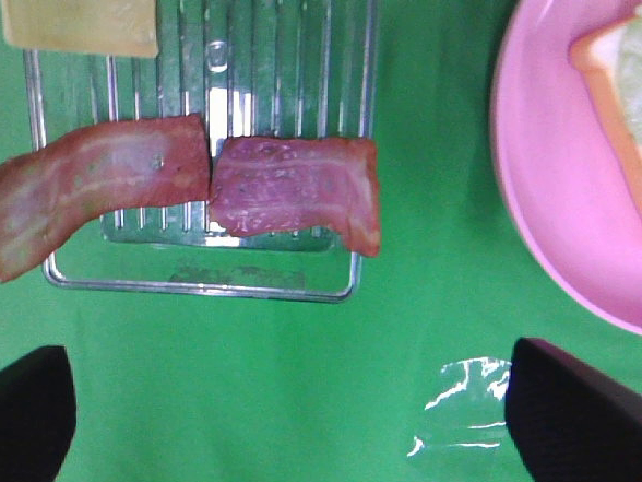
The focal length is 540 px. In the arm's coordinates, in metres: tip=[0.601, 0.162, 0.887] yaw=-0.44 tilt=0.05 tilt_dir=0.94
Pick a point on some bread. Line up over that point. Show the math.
Bread: at (594, 51)
Spot straight below the gripper: (282, 209)
Error right in the picture ≈ 0.129 m
Error up in the picture ≈ 0.074 m
Picture right, in the arm's axes = (cos(yaw), sin(yaw)) = (cos(-0.44), sin(-0.44)) = (0.905, -0.426)
Picture up, in the arm's axes = (-sin(yaw), cos(yaw)) = (0.426, 0.905)
Move = error right · picture right + error up · picture up = 0.129 · (0.905, -0.426) + 0.074 · (0.426, 0.905) = (0.148, 0.012) m
New position = tip + move = (0.601, 0.162) + (0.148, 0.012) = (0.749, 0.174) m
Length of the move = √(0.148² + 0.012²) = 0.148 m
Lined up already (within 0.02 m)? 0.148 ≥ 0.02, so no
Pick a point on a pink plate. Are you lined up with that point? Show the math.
Pink plate: at (568, 199)
Spot straight below the gripper: (282, 209)
Error right in the picture ≈ 0.137 m
Error up in the picture ≈ 0.008 m
Picture right, in the arm's axes = (cos(yaw), sin(yaw)) = (cos(-0.44), sin(-0.44)) = (0.905, -0.426)
Picture up, in the arm's axes = (-sin(yaw), cos(yaw)) = (0.426, 0.905)
Move = error right · picture right + error up · picture up = 0.137 · (0.905, -0.426) + 0.008 · (0.426, 0.905) = (0.127, -0.051) m
New position = tip + move = (0.601, 0.162) + (0.127, -0.051) = (0.728, 0.111) m
Length of the move = √(0.127² + (-0.051)²) = 0.137 m
Lined up (within 0.02 m)? 0.137 ≥ 0.02, so no
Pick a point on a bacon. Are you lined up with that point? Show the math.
Bacon: at (26, 207)
Spot straight below the gripper: (282, 209)
Error right in the picture ≈ -0.098 m
Error up in the picture ≈ 0.014 m
Picture right, in the arm's axes = (cos(yaw), sin(yaw)) = (cos(-0.44), sin(-0.44)) = (0.905, -0.426)
Picture up, in the arm's axes = (-sin(yaw), cos(yaw)) = (0.426, 0.905)
Move = error right · picture right + error up · picture up = -0.098 · (0.905, -0.426) + 0.014 · (0.426, 0.905) = (-0.083, 0.054) m
New position = tip + move = (0.601, 0.162) + (-0.083, 0.054) = (0.518, 0.216) m
Length of the move = √((-0.083)² + 0.054²) = 0.099 m
Lined up (within 0.02 m)? 0.099 ≥ 0.02, so no
